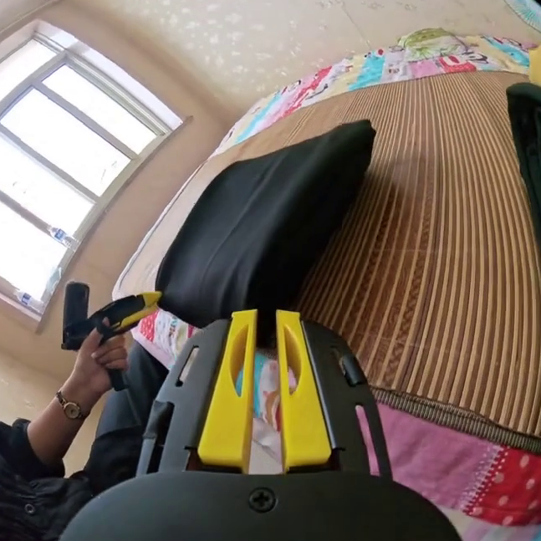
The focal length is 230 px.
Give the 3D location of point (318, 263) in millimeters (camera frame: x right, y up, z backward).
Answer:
(68, 11, -324)

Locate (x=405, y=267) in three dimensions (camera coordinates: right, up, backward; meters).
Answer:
(0.154, 0.009, -0.243)

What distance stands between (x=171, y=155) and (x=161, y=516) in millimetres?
2344

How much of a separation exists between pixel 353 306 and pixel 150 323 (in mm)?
530

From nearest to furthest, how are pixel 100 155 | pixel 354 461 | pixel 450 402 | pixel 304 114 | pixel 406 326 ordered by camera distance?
pixel 354 461
pixel 450 402
pixel 406 326
pixel 304 114
pixel 100 155

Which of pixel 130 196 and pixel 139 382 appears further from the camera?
pixel 130 196

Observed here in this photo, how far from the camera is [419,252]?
24.2 centimetres

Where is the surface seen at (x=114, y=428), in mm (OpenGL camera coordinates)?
(-343, -324, -352)

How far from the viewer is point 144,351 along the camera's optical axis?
1.805 feet

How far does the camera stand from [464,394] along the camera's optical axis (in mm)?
130

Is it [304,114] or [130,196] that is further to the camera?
[130,196]

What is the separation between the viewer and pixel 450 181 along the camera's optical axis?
0.270 meters

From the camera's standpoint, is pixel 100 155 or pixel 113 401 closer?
pixel 113 401

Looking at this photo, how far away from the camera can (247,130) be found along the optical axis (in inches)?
51.85

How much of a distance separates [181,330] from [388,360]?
0.388 meters

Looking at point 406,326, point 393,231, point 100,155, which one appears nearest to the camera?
point 406,326

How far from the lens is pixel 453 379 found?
14.4 cm

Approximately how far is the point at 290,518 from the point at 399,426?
0.177 meters

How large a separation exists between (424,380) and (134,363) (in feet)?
2.050

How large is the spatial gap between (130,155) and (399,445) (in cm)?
253.9

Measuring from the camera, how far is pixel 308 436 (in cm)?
5.6

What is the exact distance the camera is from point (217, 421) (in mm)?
59

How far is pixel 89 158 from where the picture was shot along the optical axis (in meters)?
1.620
